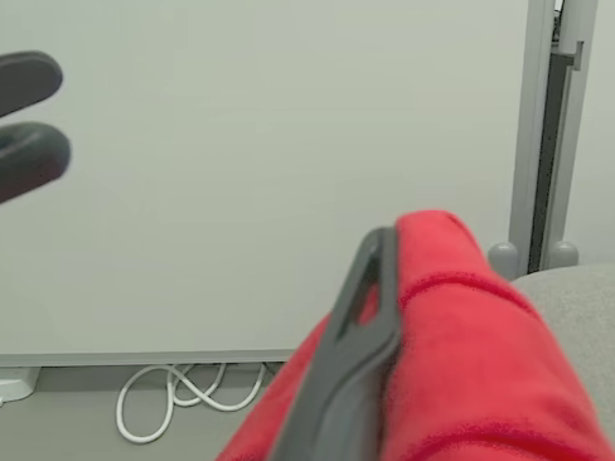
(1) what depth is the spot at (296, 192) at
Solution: 30.3 inches or so.
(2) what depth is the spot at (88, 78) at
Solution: 29.1 inches or so.
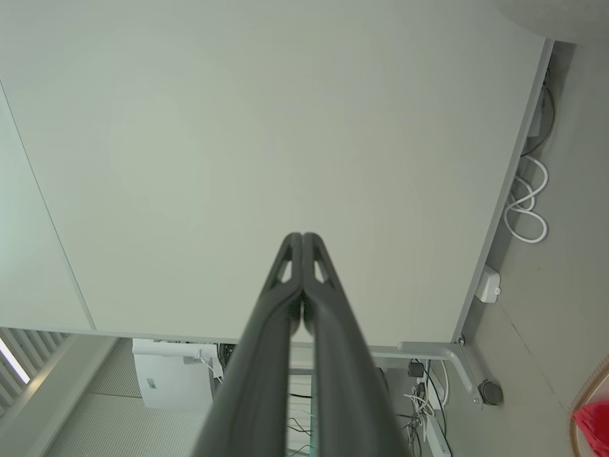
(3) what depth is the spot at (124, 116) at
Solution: 26.4 inches or so.
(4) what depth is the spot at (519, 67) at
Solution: 23.5 inches or so.
